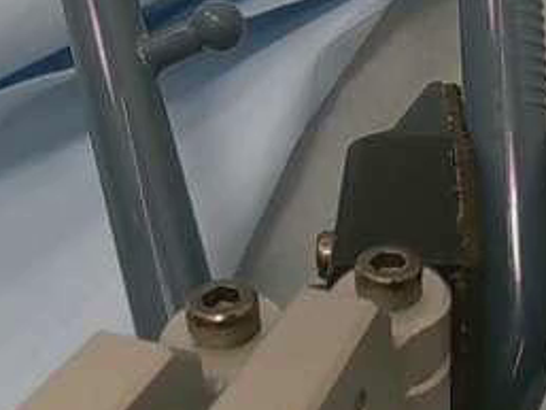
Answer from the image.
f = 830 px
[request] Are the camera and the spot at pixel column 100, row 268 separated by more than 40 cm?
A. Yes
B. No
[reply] B. No
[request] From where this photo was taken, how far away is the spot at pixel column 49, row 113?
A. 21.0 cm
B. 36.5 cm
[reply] A. 21.0 cm
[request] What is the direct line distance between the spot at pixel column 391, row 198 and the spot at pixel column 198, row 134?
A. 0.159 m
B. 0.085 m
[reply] B. 0.085 m
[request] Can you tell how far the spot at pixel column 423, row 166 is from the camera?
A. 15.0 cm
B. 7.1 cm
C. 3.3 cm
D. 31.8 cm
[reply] A. 15.0 cm
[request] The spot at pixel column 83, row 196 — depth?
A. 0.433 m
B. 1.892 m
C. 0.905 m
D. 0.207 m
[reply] D. 0.207 m
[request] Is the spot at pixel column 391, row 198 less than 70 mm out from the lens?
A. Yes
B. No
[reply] B. No
